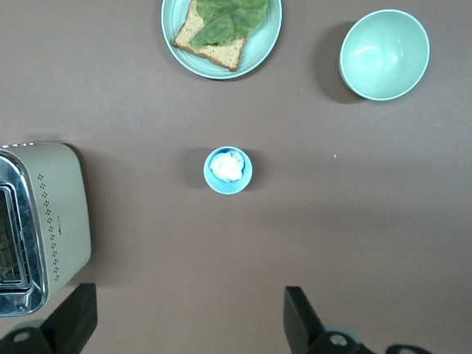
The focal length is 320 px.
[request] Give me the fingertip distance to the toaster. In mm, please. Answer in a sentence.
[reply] Right now, the toaster is 376 millimetres from the gripper tips.
